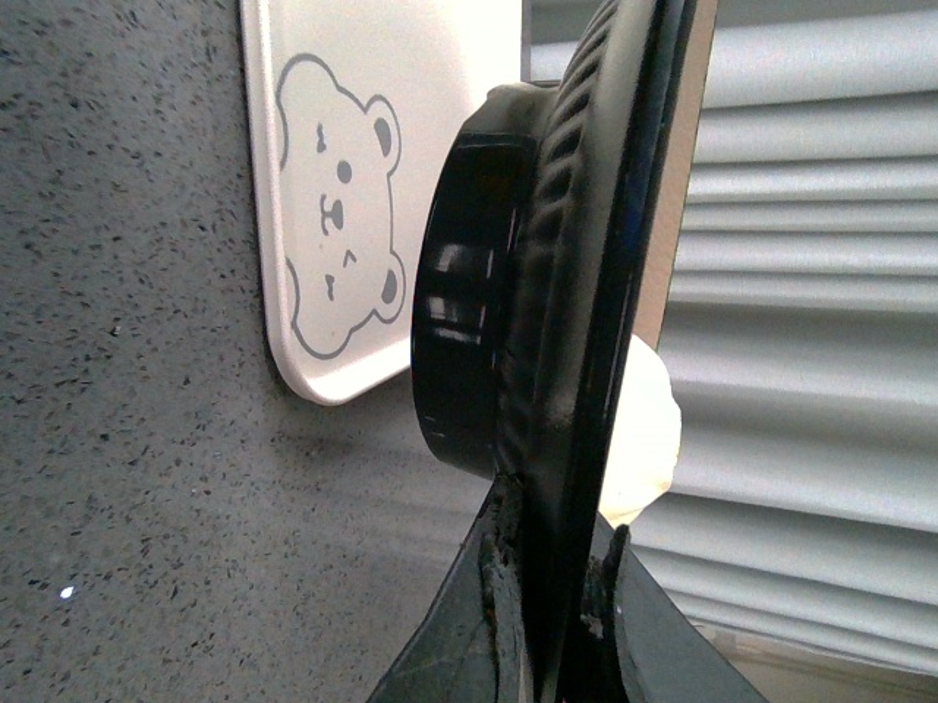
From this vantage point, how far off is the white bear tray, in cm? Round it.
approximately 24 cm
